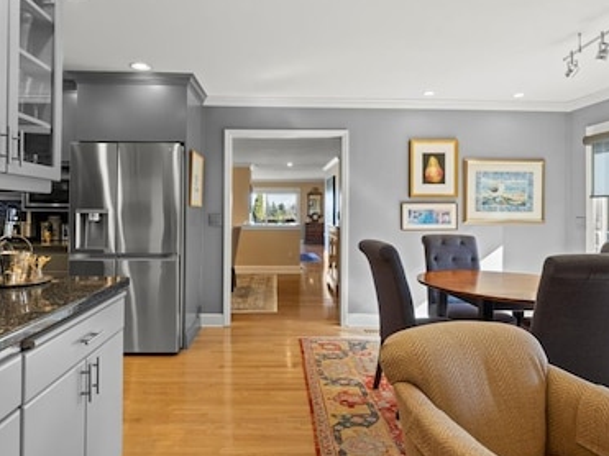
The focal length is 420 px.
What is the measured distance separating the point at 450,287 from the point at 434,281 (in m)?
0.27

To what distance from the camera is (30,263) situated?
1.81m

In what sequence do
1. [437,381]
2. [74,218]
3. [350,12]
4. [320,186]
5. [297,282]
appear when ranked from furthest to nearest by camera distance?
[320,186], [297,282], [74,218], [350,12], [437,381]

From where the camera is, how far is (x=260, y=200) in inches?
520

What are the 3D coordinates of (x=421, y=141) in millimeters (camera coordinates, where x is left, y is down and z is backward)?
(-1244, -936, -4561)

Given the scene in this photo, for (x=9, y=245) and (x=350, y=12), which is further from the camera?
(x=350, y=12)

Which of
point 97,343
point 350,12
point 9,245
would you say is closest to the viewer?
point 97,343

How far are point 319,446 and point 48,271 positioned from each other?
2.78 metres

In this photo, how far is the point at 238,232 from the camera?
867 centimetres

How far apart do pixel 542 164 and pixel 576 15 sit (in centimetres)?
236

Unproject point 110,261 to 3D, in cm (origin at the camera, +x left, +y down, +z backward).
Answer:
(161, 27, -346)

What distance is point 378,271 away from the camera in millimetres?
2705

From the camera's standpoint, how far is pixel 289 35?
283 centimetres

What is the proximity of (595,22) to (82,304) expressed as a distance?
326 centimetres

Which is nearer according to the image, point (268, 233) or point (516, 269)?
point (516, 269)

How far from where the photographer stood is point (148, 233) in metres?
3.52

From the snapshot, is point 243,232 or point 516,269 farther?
point 243,232

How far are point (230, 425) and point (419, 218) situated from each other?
9.79 feet

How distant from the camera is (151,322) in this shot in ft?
11.7

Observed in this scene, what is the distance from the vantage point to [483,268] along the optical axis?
4.65m

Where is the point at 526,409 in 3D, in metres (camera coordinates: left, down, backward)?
(-0.70, 0.57, -1.39)

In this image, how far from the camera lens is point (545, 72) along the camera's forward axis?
3.64 m

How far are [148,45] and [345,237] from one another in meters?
2.63
